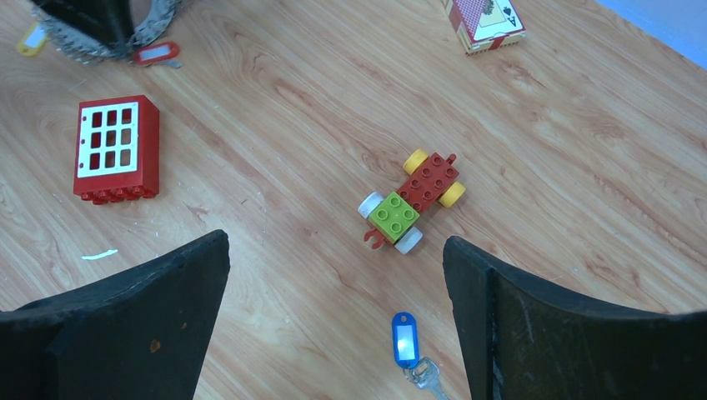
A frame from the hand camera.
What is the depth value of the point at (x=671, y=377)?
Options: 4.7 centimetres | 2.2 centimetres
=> 4.7 centimetres
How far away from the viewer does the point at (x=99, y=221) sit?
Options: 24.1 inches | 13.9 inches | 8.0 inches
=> 13.9 inches
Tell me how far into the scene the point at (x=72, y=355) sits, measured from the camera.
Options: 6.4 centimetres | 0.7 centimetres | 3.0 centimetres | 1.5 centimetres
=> 6.4 centimetres
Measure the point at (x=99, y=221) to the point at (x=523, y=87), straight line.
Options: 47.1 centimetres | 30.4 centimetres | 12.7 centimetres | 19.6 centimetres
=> 47.1 centimetres
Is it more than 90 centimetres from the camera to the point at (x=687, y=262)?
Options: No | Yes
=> No
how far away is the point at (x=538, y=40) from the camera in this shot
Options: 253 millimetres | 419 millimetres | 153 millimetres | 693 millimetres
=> 419 millimetres
